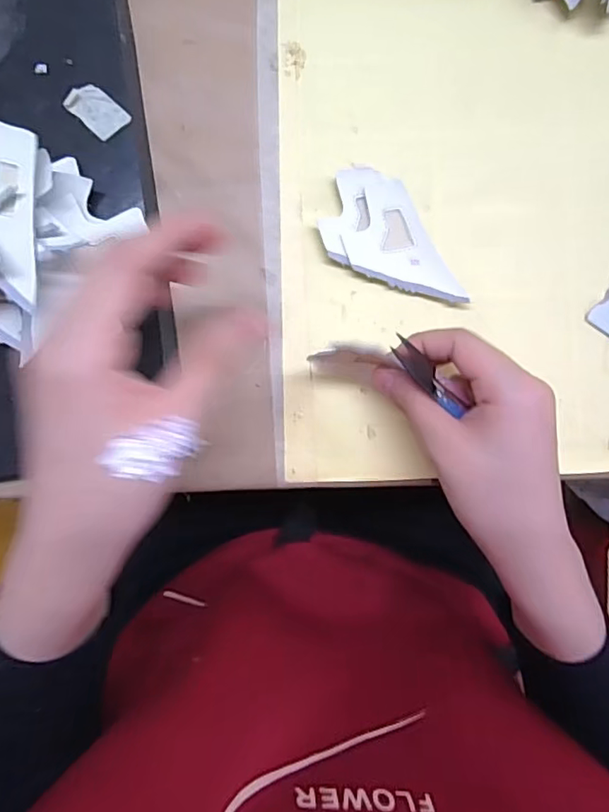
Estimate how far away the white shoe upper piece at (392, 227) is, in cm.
33.3
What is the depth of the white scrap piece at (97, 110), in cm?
30.6
